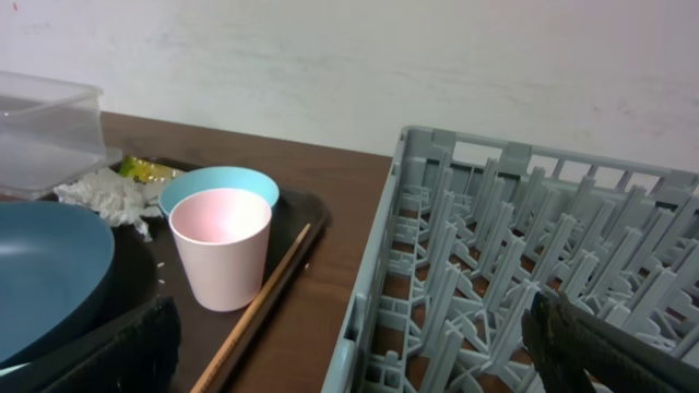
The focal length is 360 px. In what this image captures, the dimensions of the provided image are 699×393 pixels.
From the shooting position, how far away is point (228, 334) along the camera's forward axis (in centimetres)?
27.5

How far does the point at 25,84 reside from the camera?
0.459 m

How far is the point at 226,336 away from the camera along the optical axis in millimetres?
273

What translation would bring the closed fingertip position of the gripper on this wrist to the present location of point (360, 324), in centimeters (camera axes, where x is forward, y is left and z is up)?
(10.1, -0.8, -3.7)

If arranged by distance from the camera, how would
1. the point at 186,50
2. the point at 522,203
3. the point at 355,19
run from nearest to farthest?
the point at 522,203
the point at 355,19
the point at 186,50

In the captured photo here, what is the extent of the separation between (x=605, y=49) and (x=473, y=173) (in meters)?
0.260

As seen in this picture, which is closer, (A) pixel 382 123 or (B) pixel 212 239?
(B) pixel 212 239

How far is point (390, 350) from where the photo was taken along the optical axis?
273 mm

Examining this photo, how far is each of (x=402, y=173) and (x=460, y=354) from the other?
24.1 centimetres

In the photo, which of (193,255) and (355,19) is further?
(355,19)

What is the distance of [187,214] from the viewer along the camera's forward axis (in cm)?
27.8

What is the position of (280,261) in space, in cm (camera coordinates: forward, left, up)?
(35.0, 6.5, -6.6)

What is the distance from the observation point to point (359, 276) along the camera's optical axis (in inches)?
8.30

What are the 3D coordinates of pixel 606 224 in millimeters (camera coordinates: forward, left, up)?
(403, -299, -34)

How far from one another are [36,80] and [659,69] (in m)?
0.841

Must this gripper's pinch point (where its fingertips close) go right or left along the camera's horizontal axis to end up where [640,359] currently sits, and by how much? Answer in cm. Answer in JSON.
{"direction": "right", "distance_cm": 5.1}

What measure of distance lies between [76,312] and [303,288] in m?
0.168

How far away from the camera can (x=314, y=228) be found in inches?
15.68

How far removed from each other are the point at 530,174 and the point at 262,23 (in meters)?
0.455

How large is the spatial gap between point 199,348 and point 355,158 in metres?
0.398

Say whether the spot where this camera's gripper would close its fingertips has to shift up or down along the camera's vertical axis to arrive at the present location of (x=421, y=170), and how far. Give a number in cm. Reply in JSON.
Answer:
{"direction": "up", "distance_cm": 6.8}

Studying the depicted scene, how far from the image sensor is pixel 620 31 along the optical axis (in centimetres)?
48.0

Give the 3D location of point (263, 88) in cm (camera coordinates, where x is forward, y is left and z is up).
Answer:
(60.5, 14.1, 18.1)

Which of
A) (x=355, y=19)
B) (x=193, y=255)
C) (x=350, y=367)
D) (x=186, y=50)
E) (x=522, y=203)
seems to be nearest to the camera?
(x=350, y=367)

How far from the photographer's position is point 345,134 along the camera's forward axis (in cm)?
61.7

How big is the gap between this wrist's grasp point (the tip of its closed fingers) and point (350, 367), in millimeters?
78

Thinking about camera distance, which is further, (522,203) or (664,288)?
(522,203)
